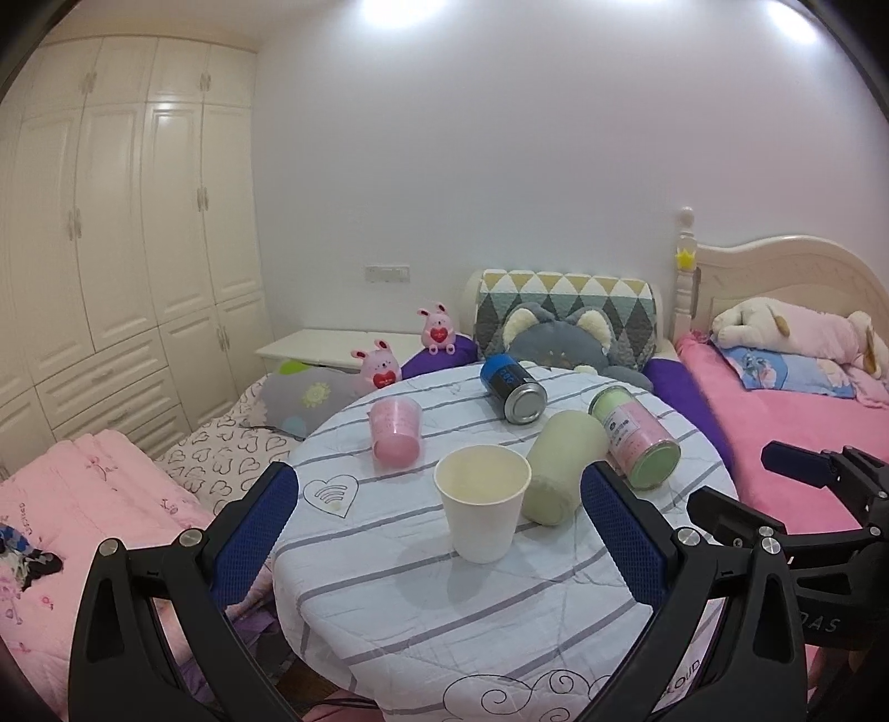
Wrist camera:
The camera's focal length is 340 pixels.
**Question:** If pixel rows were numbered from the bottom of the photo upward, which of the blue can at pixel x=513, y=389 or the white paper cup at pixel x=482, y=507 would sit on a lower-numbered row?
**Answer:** the white paper cup

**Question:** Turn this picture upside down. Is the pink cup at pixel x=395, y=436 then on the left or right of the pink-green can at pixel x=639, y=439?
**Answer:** right

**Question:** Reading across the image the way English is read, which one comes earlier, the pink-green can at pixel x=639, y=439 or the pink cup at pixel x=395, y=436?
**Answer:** the pink cup

